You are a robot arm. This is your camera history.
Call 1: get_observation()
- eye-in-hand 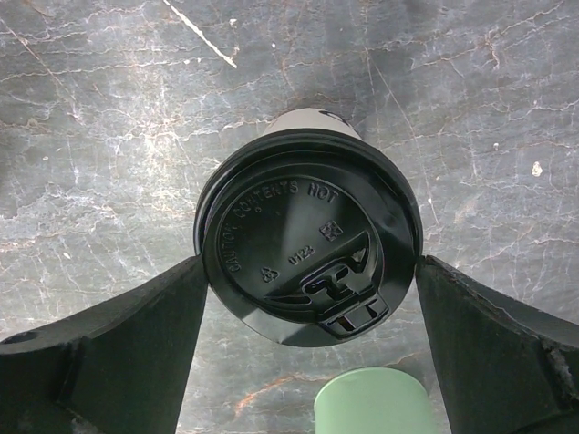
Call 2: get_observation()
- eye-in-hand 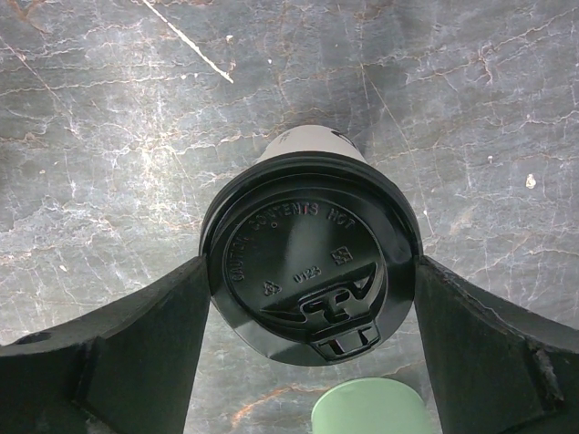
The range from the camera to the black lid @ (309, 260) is 5.7 in.
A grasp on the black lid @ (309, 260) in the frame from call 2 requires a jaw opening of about 3.3 in.
